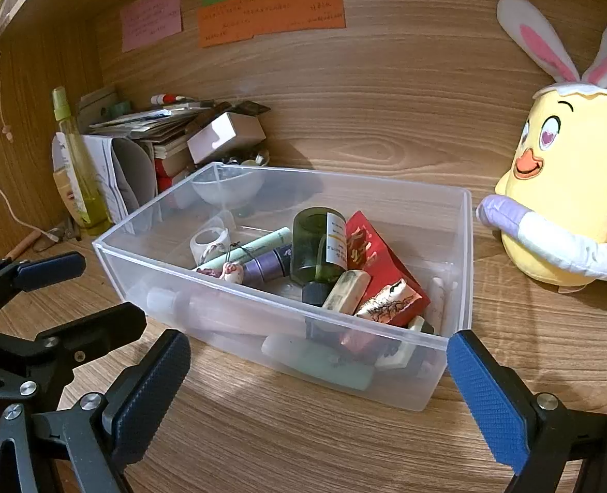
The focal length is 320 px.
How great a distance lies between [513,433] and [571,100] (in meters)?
0.245

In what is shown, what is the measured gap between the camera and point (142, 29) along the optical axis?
1.248 ft

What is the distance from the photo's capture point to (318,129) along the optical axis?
379 mm

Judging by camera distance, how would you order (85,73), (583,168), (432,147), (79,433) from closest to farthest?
1. (79,433)
2. (583,168)
3. (432,147)
4. (85,73)

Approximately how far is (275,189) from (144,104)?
34.2 centimetres

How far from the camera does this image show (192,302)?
0.192 m

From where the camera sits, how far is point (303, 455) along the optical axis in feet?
0.493

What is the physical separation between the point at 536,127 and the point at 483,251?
5.29 inches

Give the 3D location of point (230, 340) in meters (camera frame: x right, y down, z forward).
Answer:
(-0.048, 0.061, 0.201)

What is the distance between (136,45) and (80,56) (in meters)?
0.135

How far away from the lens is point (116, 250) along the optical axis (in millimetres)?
205

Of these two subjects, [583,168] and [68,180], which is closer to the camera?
[583,168]

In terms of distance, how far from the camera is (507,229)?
0.656 ft

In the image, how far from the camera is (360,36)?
29.5 centimetres

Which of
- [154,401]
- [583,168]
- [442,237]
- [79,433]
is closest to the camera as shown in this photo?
[79,433]

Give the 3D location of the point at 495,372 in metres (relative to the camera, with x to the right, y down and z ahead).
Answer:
(0.053, 0.035, 0.072)

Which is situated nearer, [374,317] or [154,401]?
[154,401]

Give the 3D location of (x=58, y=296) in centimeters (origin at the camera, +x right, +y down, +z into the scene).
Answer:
(-28.5, 5.7, 28.7)

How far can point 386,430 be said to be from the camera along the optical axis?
0.157 metres

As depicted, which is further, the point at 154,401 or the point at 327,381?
the point at 327,381

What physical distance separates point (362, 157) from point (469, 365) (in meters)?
0.327

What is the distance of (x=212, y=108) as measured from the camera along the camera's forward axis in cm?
35.4

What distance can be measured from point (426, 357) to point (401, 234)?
0.166 m
